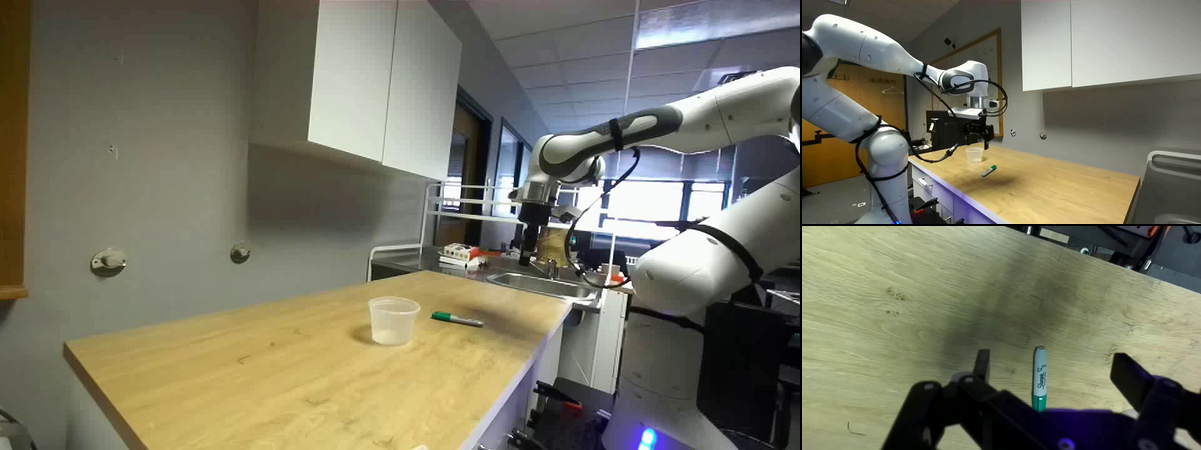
Prompt: What depth does the camera see the spot at (1061, 258) at? Tell me briefly.
Response: Estimated at 30.0 centimetres.

Prompt: Which one is closer up, the spot at (1070, 375) or the spot at (938, 267)? Tell me briefly.
Response: It looks like the spot at (938, 267) is nearer.

Prompt: quick check: the spot at (1124, 393) or the spot at (856, 432) closer to cam? Tell me briefly.
Response: The spot at (1124, 393).

Prompt: How far is the spot at (1022, 271) from me, looking through this camera? Tell me briefly.
Response: 30.2 centimetres, roughly.

Prompt: What is the distance between the camera and the spot at (1053, 423)? Tell me briefly.
Response: The spot at (1053, 423) sits about 8.0 centimetres away.

Prompt: How much is the distance from the spot at (1124, 393) to the spot at (856, 432)? Tell me briefly.
Response: 43.1 centimetres

